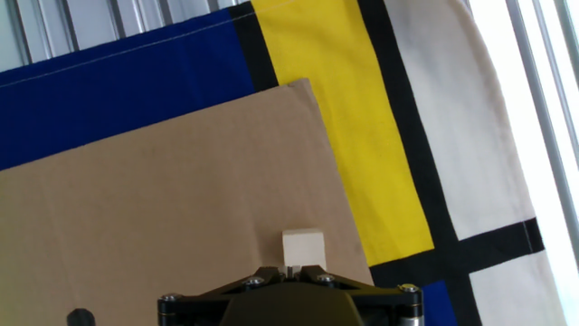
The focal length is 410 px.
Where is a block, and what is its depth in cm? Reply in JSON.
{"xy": [302, 249], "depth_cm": 30.2}
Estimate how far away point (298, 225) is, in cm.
33.0
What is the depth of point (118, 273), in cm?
32.8
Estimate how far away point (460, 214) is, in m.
0.335
